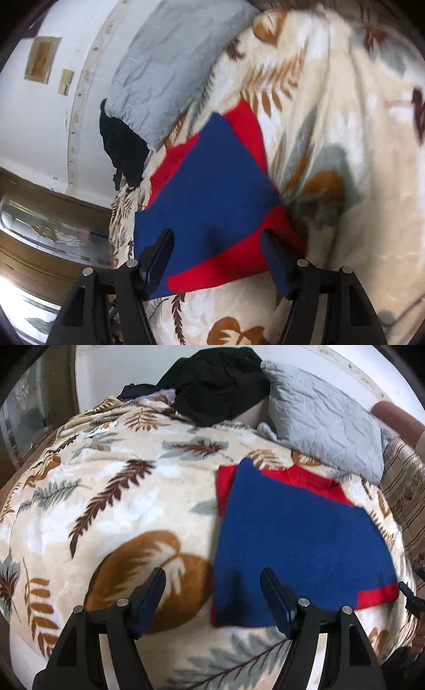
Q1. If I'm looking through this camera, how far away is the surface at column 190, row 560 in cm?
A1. Roughly 17.3 centimetres.

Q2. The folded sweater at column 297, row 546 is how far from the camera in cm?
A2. It's 18.6 centimetres away.

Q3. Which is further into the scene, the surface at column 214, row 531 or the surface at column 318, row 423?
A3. The surface at column 318, row 423 is deeper.

